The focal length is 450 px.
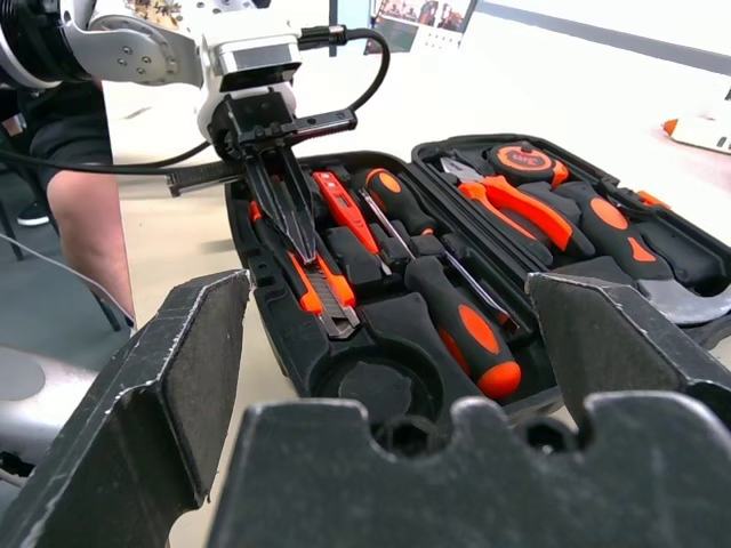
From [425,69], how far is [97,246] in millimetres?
621

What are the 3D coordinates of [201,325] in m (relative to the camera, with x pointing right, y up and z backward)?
(-0.025, -0.009, -0.071)

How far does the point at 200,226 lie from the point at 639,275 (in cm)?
29.2

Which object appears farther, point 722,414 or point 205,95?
point 205,95

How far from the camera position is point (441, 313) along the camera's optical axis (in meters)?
0.235

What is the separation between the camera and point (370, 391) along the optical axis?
205mm

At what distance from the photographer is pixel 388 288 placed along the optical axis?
267 mm

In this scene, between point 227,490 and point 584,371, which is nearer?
point 227,490

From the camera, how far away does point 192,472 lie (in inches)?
2.58

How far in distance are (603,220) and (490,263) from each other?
0.326 feet

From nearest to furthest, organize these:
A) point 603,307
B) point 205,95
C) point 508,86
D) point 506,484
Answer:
1. point 506,484
2. point 603,307
3. point 205,95
4. point 508,86

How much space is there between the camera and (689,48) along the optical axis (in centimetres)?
71.5

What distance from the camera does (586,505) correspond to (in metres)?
0.040

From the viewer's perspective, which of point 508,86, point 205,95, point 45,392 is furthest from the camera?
point 508,86

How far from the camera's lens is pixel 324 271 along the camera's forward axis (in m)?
0.258

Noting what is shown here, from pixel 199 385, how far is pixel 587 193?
344 millimetres

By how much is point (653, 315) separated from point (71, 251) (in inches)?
35.66

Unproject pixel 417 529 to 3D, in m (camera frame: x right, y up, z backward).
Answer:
(0.005, -0.023, -0.039)

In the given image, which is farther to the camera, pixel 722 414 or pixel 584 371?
pixel 584 371

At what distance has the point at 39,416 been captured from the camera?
1.136 ft

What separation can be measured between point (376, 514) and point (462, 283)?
0.238 m

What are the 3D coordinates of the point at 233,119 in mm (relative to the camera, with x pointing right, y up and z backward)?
(-71, 87, -256)

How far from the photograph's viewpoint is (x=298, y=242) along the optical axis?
0.261m
